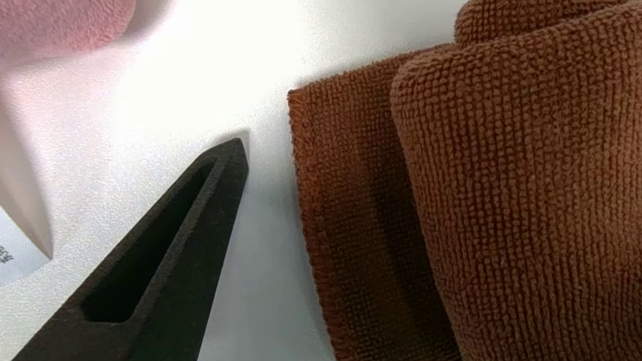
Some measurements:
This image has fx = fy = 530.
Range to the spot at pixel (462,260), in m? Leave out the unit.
0.09
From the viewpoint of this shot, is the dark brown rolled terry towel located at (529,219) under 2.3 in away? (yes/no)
no
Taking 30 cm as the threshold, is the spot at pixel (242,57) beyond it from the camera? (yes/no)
no
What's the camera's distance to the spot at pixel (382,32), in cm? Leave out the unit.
13
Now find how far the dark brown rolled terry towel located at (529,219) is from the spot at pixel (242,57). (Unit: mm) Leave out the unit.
78
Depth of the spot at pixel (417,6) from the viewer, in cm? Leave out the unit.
13
